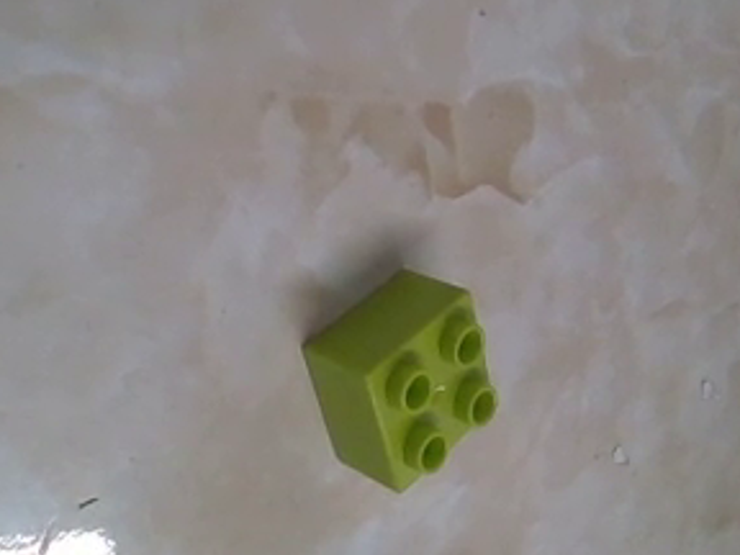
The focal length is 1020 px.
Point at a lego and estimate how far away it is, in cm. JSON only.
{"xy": [399, 373], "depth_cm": 19.5}
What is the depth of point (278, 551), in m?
0.215
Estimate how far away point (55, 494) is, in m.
0.174
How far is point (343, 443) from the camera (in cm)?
21.4
